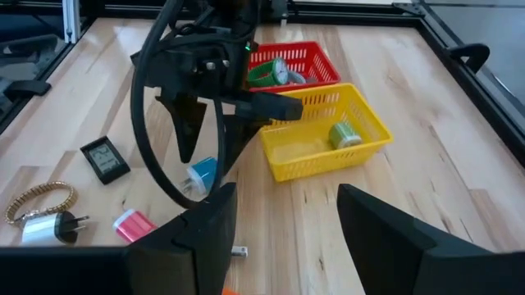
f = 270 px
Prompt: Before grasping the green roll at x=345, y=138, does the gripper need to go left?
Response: no

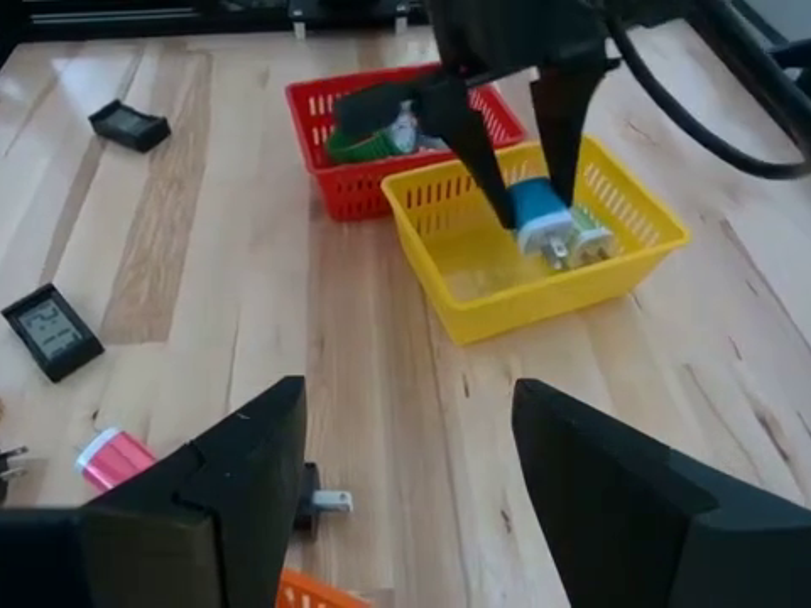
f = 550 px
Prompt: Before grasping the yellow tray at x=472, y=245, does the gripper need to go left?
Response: no

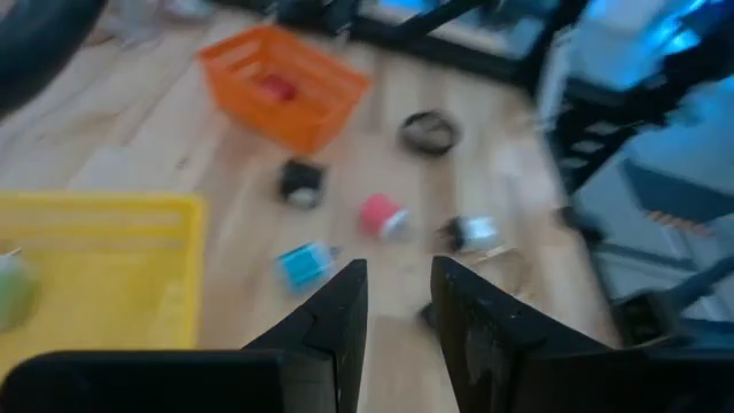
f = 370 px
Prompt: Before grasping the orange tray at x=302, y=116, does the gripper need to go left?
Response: yes

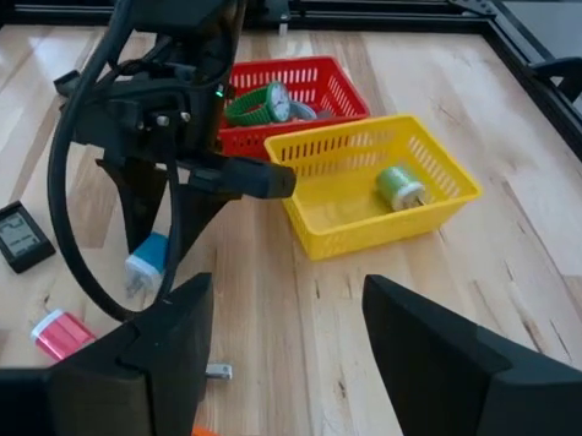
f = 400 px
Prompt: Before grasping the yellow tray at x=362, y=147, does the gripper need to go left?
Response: no

